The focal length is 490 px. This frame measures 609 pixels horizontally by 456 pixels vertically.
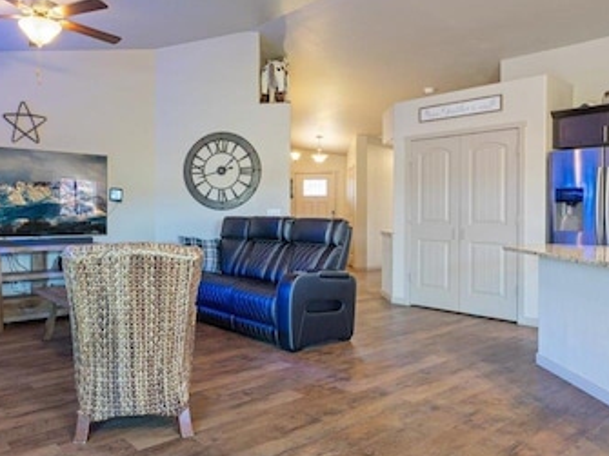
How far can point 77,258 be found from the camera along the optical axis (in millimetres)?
2274

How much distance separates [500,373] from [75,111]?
4.92 meters

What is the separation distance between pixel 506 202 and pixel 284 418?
397 centimetres

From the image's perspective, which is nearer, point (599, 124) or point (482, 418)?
point (482, 418)

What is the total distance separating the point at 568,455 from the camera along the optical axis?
108 inches

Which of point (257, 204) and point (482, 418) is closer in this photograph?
point (482, 418)

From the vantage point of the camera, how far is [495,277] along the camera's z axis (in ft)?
19.4

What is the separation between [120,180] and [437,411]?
170 inches

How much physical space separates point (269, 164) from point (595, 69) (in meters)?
3.61

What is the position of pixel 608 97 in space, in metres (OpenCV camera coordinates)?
(2.94, -1.33, 5.62)

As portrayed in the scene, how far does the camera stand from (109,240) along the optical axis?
18.5 feet

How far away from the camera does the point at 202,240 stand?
569 cm

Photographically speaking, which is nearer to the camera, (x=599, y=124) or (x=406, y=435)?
(x=406, y=435)

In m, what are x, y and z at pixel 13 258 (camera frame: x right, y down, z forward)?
(-3.20, 0.35, 4.91)

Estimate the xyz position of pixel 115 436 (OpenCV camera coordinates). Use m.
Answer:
(-1.02, 1.11, 2.51)

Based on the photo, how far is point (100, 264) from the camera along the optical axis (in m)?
2.32

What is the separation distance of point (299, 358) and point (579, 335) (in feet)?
6.28

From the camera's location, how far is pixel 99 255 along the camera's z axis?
2.30 metres

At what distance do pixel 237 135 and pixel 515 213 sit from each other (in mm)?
3134

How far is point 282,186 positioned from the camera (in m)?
5.89

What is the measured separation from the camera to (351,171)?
34.7 ft

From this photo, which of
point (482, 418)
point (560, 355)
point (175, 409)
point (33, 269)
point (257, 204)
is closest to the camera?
point (175, 409)

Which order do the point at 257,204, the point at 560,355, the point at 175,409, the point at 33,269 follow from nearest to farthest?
1. the point at 175,409
2. the point at 560,355
3. the point at 33,269
4. the point at 257,204
